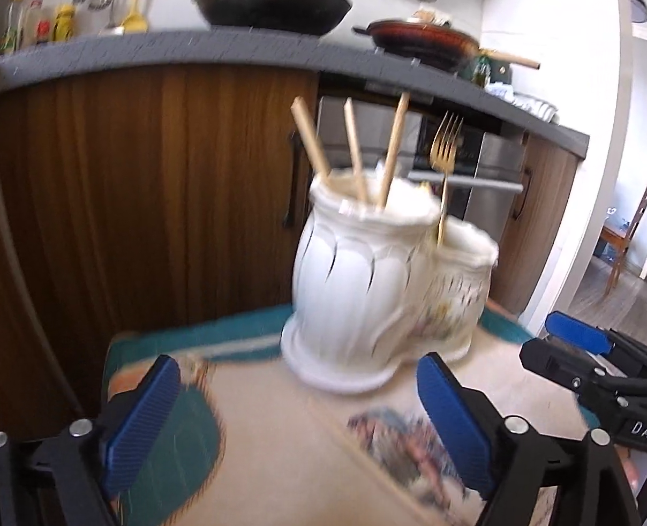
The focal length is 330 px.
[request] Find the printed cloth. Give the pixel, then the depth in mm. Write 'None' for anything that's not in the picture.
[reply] (299, 482), 177 millimeters
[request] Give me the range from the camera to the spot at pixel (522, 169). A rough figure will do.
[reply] 737 millimeters
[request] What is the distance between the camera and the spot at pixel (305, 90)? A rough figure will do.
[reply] 424 millimeters
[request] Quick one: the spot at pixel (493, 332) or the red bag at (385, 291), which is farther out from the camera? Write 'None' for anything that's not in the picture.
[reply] None
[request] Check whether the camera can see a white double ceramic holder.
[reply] yep
